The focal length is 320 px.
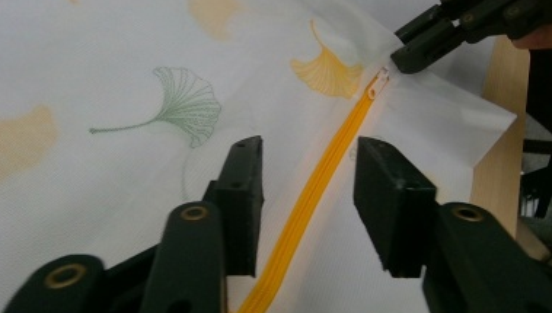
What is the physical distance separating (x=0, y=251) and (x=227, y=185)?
0.10 meters

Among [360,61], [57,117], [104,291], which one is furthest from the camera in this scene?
[360,61]

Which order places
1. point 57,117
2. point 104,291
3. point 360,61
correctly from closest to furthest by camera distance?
point 104,291, point 57,117, point 360,61

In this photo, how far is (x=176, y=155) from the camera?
156mm

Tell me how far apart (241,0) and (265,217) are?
0.481ft

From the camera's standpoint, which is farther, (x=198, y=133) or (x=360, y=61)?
(x=360, y=61)

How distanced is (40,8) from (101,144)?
3.29 inches

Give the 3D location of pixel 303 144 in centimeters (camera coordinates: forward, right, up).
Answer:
(18.3, 1.6, 0.7)

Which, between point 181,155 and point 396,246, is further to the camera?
point 181,155

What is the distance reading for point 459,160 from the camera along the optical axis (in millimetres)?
225

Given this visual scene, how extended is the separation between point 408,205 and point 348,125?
0.13 m

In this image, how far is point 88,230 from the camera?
131mm

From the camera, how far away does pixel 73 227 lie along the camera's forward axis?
130 millimetres

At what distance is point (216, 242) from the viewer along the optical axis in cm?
6.4

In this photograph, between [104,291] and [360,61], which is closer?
[104,291]

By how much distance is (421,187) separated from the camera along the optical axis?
75 mm

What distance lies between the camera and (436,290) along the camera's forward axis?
2.82 inches

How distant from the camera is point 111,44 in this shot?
0.17 m

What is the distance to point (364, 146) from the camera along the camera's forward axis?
0.10 meters

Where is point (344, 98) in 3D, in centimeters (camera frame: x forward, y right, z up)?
(20.8, 4.5, 3.8)

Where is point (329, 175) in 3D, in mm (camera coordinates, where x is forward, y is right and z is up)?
(181, 31, -11)

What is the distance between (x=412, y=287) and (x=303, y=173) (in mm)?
87

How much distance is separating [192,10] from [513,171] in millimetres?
281
